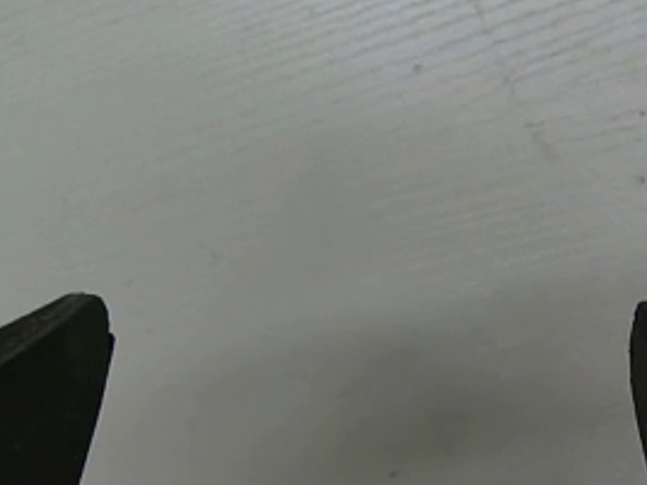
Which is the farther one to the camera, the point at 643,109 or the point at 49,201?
the point at 49,201

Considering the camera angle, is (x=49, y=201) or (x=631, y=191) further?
(x=49, y=201)

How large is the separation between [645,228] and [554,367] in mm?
50

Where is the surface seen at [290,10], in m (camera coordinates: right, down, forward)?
(-0.009, -0.069, 0.283)

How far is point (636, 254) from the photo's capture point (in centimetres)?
27.5

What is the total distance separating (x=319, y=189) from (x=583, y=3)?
95 millimetres

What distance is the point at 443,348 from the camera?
0.945ft

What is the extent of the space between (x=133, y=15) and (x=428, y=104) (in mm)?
94

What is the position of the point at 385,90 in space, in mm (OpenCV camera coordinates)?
(19, -46, 282)

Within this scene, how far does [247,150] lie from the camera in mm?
291

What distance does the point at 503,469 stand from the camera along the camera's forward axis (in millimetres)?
289

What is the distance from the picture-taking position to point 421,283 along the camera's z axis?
0.287m

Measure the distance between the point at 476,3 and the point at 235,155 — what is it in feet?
0.281

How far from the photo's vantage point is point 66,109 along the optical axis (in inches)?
11.76

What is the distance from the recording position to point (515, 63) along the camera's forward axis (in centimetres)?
27.4

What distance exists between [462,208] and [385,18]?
0.201 feet

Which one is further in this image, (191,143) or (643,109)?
(191,143)

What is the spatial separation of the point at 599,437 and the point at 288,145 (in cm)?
12.9

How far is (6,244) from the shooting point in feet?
1.009

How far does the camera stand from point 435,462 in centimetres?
29.3

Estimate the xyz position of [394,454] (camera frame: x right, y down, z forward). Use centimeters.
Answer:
(2.3, 6.6, 29.5)
